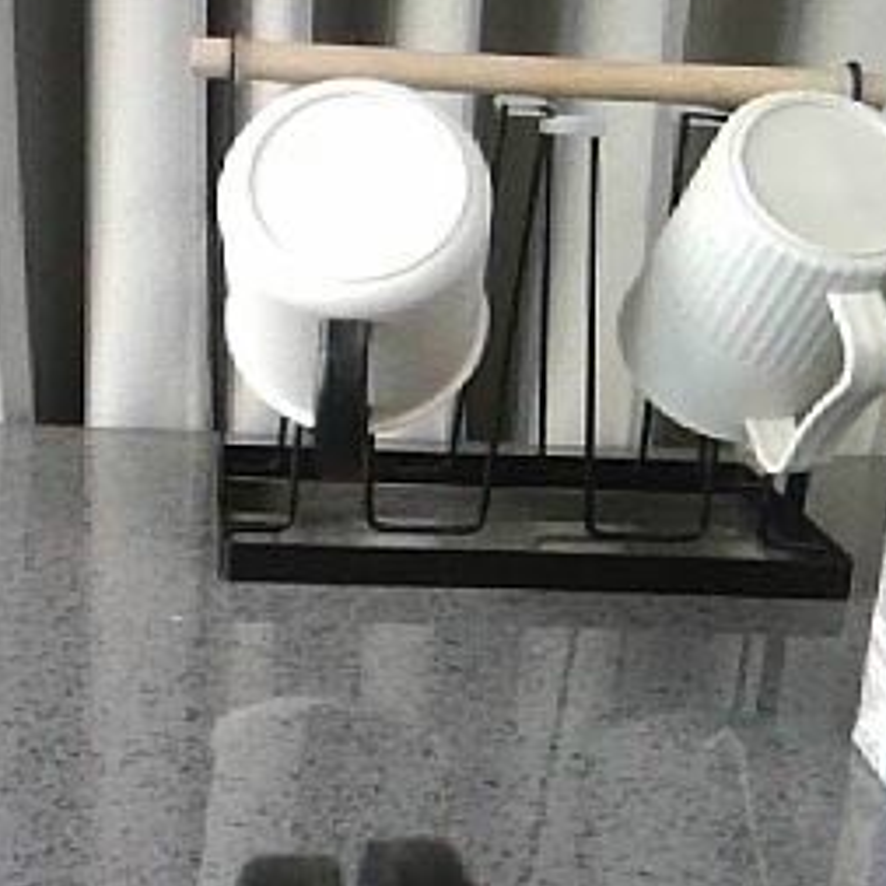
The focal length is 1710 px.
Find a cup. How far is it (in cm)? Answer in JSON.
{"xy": [754, 323], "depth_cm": 55.7}
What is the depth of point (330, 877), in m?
0.109
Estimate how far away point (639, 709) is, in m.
0.512
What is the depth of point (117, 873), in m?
0.406
